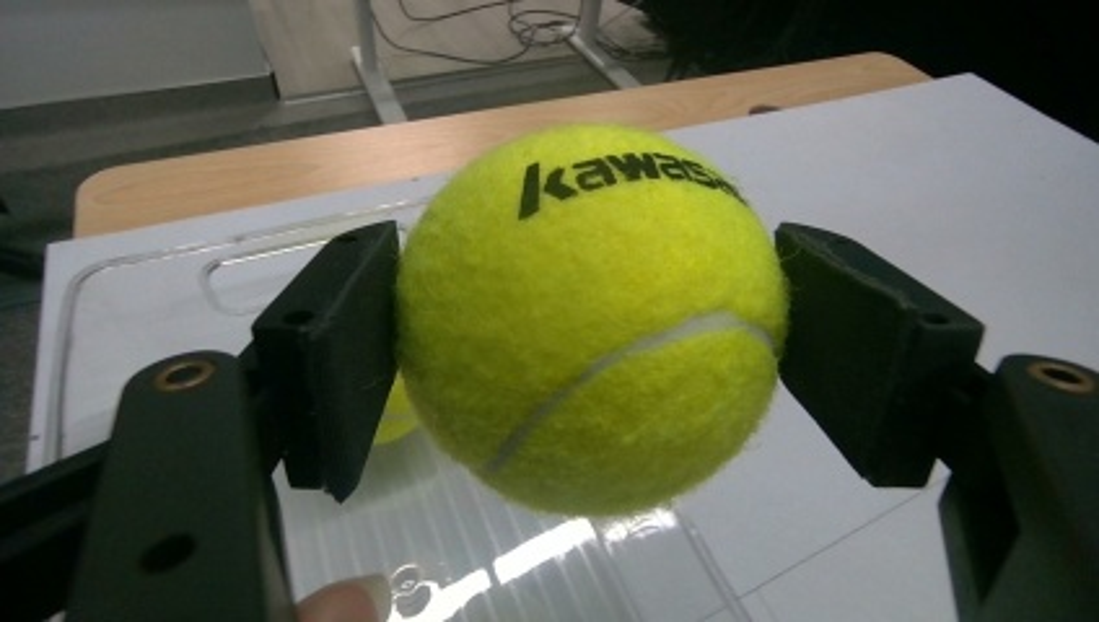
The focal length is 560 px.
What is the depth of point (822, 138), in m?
0.47
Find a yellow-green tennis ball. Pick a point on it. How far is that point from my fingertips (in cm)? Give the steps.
Where the fingertips would meet: pixel (574, 286), depth ≈ 10.8 cm
Yellow-green tennis ball: pixel (589, 317), depth ≈ 6.6 cm
Forward = object depth − fingertip depth = 6.6 − 10.8 = -4.2 cm
Right of the fingertips ≈ 0.0 cm
Down from the fingertips ≈ 0.5 cm
Distance = √(forward² + right² + down²) = √((-4.2)² + 0.0² + 0.5²) = 4.2 cm
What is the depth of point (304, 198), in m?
0.35
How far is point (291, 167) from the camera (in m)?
0.41
